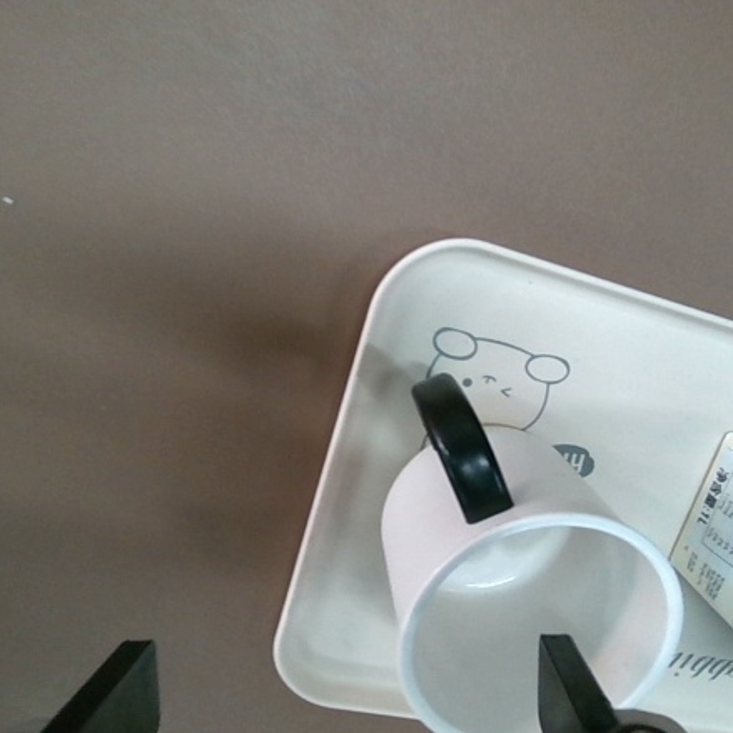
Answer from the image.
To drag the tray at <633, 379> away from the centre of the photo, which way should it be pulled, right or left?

Right.

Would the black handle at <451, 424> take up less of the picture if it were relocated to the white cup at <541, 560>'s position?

Yes.

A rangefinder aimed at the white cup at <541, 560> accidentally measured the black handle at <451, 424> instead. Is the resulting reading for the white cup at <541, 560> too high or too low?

Too low.

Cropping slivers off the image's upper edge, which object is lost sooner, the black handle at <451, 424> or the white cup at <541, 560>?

The black handle.

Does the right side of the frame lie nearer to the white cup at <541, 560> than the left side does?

Yes.

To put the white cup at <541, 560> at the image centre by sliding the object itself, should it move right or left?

Left.

